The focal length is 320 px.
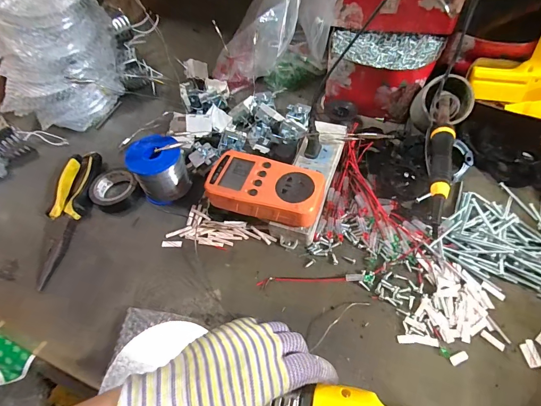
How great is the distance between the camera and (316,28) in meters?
0.460

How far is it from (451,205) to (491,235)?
59mm

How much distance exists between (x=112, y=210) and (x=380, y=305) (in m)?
0.353

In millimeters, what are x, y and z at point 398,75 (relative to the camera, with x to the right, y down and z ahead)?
(178, -177, 445)

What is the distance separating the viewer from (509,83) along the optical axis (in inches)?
18.36

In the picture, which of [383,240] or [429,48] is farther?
[429,48]

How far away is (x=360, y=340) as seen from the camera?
0.318 metres

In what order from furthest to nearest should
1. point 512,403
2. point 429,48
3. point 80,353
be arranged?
point 429,48, point 80,353, point 512,403

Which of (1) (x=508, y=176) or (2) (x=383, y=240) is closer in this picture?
(2) (x=383, y=240)

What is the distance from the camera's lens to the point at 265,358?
0.821ft

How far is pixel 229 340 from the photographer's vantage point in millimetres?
271

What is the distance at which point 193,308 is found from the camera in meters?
0.350

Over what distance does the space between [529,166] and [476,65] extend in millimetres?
176

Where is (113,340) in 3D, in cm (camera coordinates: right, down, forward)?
(-15.7, 13.9, 32.7)

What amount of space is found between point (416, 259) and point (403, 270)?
0.78 inches

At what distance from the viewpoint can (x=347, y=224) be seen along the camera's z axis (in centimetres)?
39.3

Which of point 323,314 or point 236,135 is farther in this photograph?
point 236,135

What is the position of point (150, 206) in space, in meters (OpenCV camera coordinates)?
(-0.160, 0.005, 0.438)

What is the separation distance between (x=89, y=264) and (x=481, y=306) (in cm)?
43.4

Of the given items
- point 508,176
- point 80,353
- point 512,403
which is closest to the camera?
point 512,403

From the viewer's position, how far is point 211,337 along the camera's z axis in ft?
0.924

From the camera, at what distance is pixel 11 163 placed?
496mm

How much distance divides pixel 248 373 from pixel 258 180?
0.193 meters
